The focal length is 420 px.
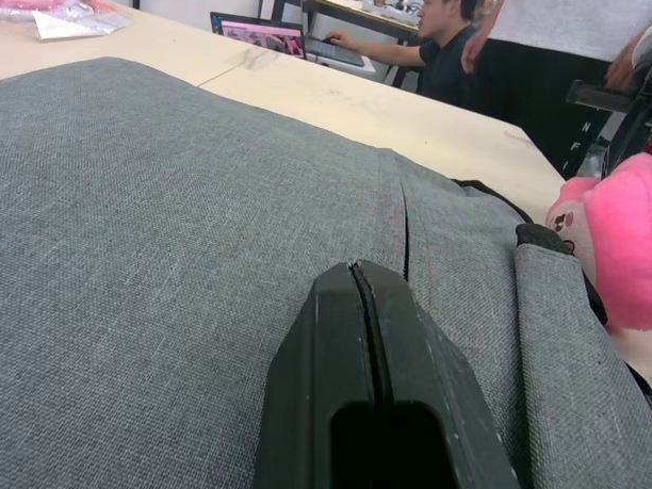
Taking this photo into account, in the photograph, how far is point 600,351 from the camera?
10.6 centimetres

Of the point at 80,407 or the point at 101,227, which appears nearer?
the point at 80,407

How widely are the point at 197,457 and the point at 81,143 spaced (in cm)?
11.4

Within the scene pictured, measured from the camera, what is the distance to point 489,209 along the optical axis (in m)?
0.192

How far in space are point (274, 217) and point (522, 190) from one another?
390 mm

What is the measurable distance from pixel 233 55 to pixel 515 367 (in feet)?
1.824

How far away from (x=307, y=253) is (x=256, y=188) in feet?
0.113

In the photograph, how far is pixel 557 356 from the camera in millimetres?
101

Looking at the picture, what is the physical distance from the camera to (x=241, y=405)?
81mm

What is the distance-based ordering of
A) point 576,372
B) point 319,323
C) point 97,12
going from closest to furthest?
1. point 319,323
2. point 576,372
3. point 97,12

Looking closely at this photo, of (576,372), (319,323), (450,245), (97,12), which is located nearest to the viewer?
(319,323)

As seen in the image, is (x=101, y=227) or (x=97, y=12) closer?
(x=101, y=227)

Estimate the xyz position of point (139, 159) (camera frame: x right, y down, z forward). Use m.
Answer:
(-0.063, -0.028, 0.139)

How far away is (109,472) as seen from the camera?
6.8cm

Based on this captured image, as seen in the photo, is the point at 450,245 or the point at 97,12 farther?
the point at 97,12

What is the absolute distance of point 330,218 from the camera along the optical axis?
13.6cm

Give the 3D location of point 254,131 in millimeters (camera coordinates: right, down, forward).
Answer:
(-32, -50, 185)

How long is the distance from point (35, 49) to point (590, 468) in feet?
1.542

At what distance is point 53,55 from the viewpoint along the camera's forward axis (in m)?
0.365

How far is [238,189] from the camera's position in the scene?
0.450 feet

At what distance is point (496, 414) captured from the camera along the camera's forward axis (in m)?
0.090

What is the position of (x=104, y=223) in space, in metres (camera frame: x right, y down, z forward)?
(-0.059, -0.006, 0.110)

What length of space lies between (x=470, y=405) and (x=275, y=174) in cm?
11.0
